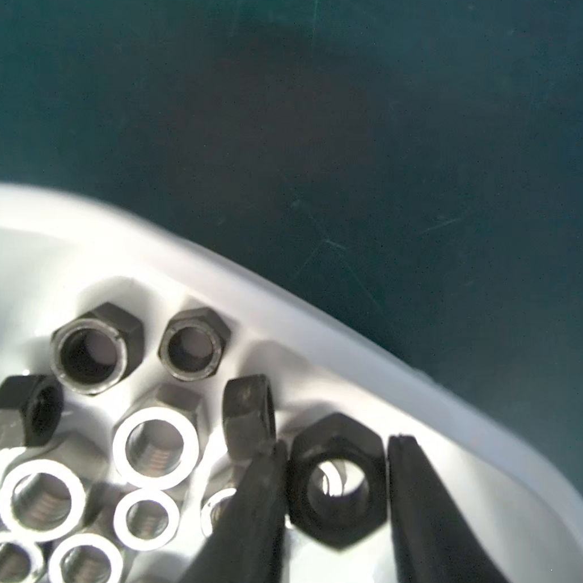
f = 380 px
* **gripper tip distance to the dull black nut near 245,400 (mm):** 34
* **forward gap from the jaw tips along the gripper's axis to the silver nut near 155,442 (mm):** 20
* **the silver nut near 155,442 left-right offset from the jaws (mm):** 59 to the left
